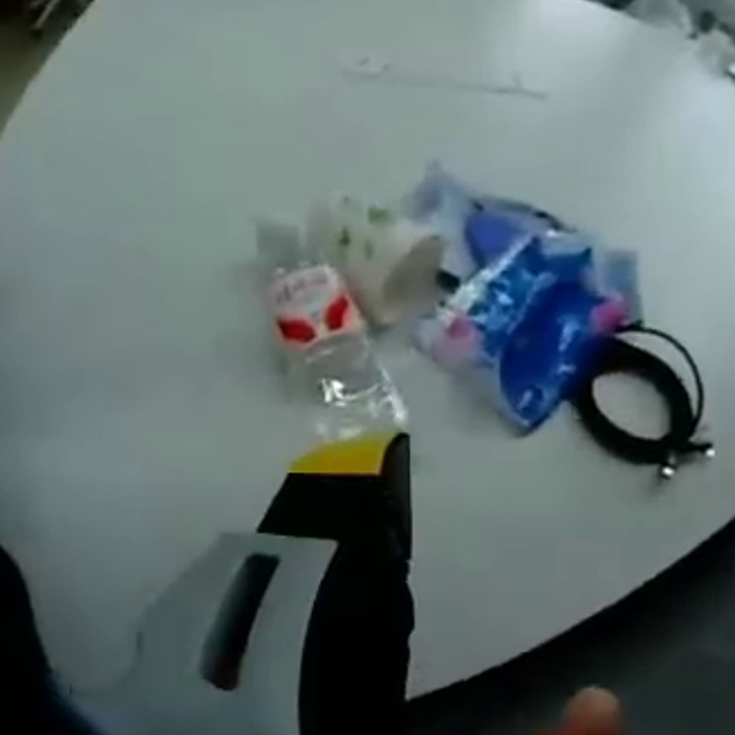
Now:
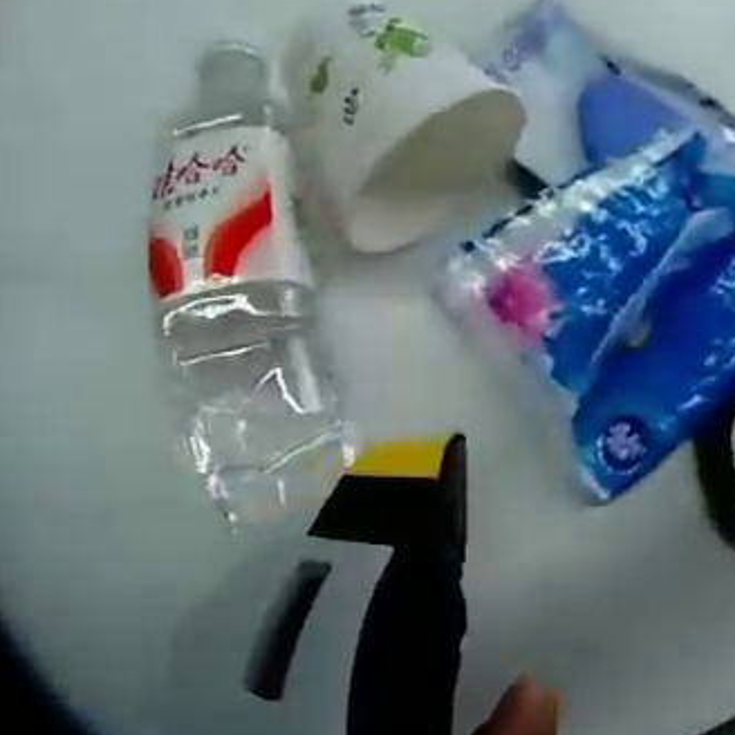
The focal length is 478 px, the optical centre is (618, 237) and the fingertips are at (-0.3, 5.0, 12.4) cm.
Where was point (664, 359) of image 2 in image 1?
[538, 355]
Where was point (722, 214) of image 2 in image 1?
[553, 274]
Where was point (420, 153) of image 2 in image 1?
[402, 271]
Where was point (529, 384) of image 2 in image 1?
[476, 379]
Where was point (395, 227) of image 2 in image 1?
[390, 311]
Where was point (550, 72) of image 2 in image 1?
[445, 217]
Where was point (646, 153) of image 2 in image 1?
[509, 251]
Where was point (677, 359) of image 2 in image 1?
[546, 354]
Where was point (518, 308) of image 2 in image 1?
[462, 343]
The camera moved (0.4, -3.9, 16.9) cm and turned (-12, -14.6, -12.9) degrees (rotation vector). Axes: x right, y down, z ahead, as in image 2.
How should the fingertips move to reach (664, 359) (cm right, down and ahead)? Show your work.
In image 1: (538, 355)
Lens distortion: small
Without the rotation = (538, 355) rotated by (12, 14.6, 12.9) degrees = (648, 246)
Shift in y = 246 − 359 = -113 px
Pixels from centre = 246 − 237 = 9 px
Depth = (focal length × move down − pixels from centre × move ahead) ÷ shift = (478 × (-3.9) − 9 × 16.9) ÷ (-113) = (-1864.2 − 152.1) ÷ (-113) = -2016.3 ÷ (-113) = 17.8 cm
Right of the camera ≈ 1.8 cm
Down from the camera ≈ 4.7 cm
Offset = (right, down, depth) − fingertips = (1.8, 4.7, 17.8) − (-0.3, 5.0, 12.4) = (2.1, -0.3, 5.4) cm
Is that point where the fingertips would close? no
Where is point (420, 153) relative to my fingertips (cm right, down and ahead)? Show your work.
In image 1: (402, 271)
Lens distortion: too large to triangulate
Estimated depth ≈ 13.4 cm
Right of the camera ≈ -6.0 cm
Down from the camera ≈ -2.5 cm
Offset = (right, down, depth) − fingertips = (-6.0, -2.5, 13.4) − (-0.3, 5.0, 12.4) = (-5.7, -7.5, 1.0) cm
Is that point where the fingertips would close? no
